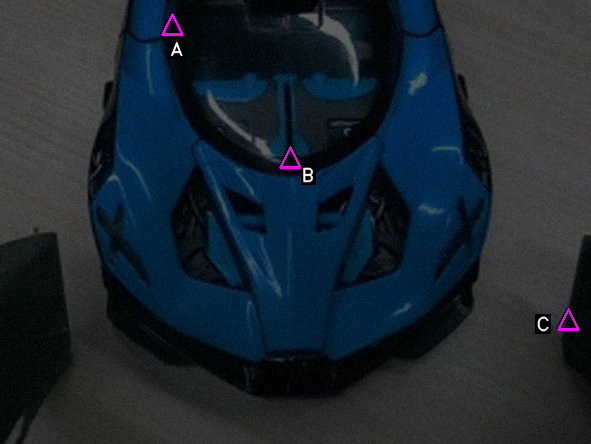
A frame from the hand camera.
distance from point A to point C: 8.3 cm
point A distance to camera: 8.6 cm
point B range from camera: 8.8 cm
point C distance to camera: 8.9 cm
